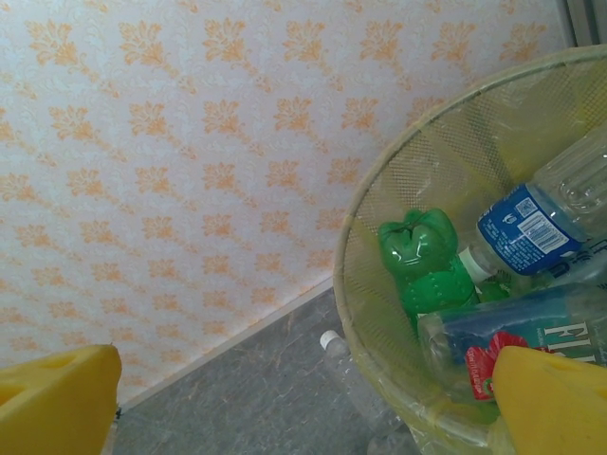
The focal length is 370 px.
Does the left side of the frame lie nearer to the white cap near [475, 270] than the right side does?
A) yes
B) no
B
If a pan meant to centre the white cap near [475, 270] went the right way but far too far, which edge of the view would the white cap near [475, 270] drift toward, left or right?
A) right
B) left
B
